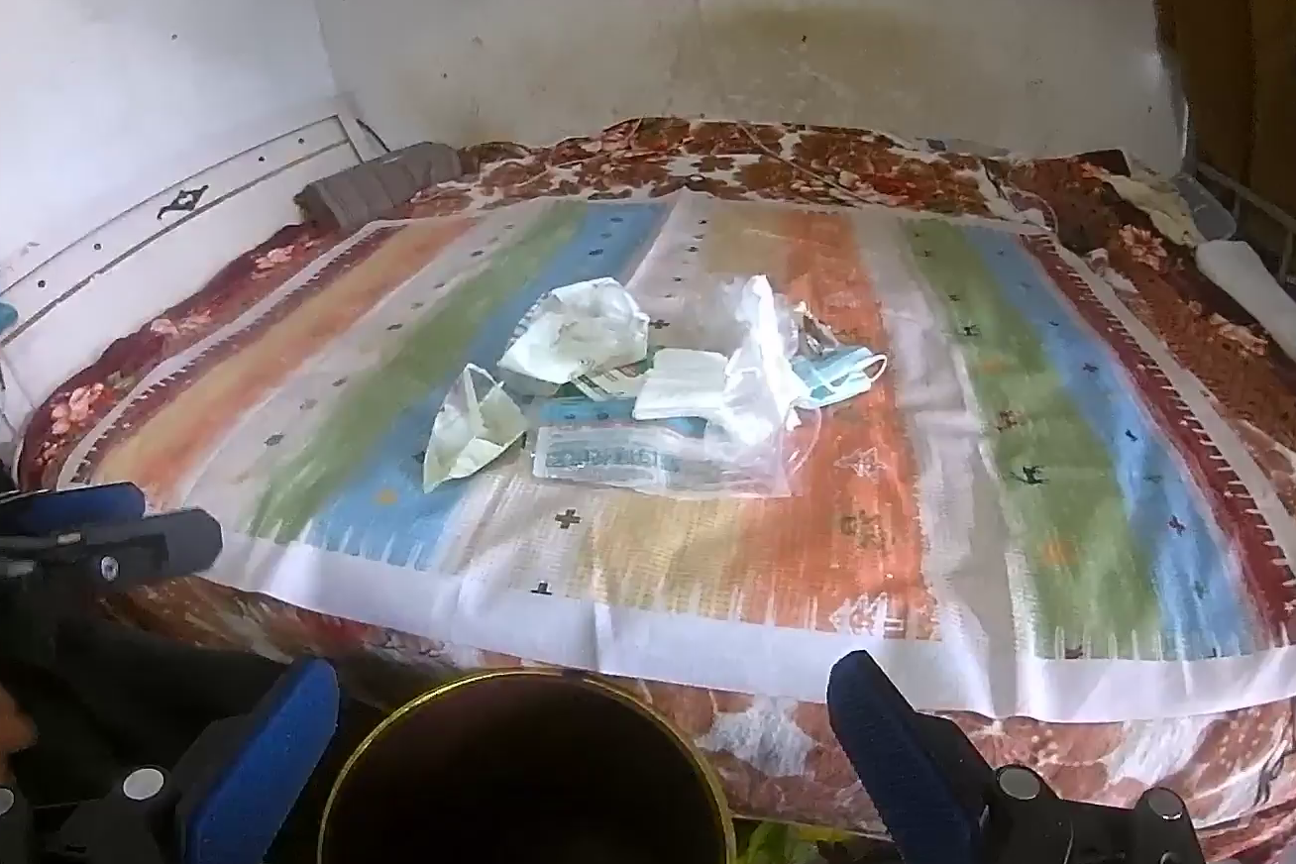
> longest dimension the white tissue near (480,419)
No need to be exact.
Maybe 92 millimeters.
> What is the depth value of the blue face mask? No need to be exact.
Its depth is about 466 millimeters.
